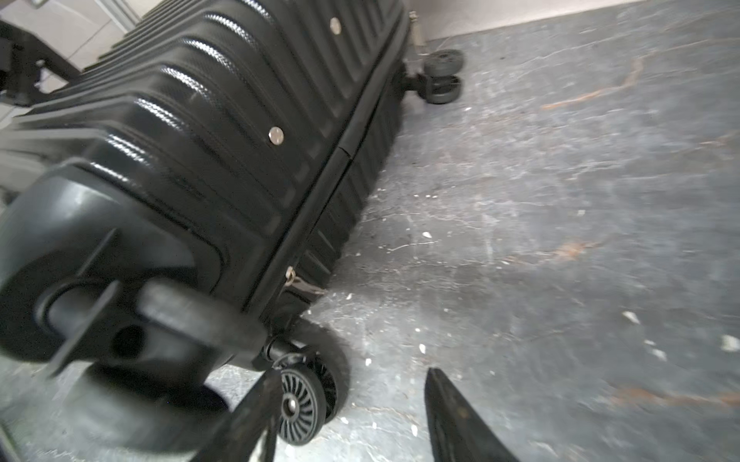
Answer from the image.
Depth reading at the zipper track at (320, 192)? A rough figure will do. Use a full sentence.
=> From the lens, the zipper track at (320, 192) is about 214 mm away.
Measure how far the surface at (399, 133) and the surface at (431, 209) are from each other. A rough figure will do. Use a full sentence.
=> The 3D distance between the surface at (399, 133) and the surface at (431, 209) comes to 126 mm.
i need the depth for the floor at (560, 200)
A rough figure will do. Tell me briefly.
=> The floor at (560, 200) is at a depth of 244 mm.
Along the viewing direction, how far away is the wheel at (300, 404)? A rough figure will do. Tell me briefly.
=> The wheel at (300, 404) sits 199 mm from the camera.
does the surface at (141, 165) sit closer to the lens than the surface at (431, 209) does
Answer yes or no.
=> Yes.
Tell me the distance from the camera to the surface at (237, 59). A rough figure will do. Use a full sentence.
=> The camera is separated from the surface at (237, 59) by 152 mm.
Which one is closer to the lens, the surface at (399, 133) or the surface at (468, 203), in this image? Use a full sentence.
=> Of the two, the surface at (399, 133) and the surface at (468, 203), the one nearest the camera is the surface at (468, 203).
Can you estimate how far the floor at (560, 200) is from the zipper track at (320, 192)? A rough figure will do. Use a full sentence.
=> The Euclidean distance from the zipper track at (320, 192) to the floor at (560, 200) measures 225 mm.
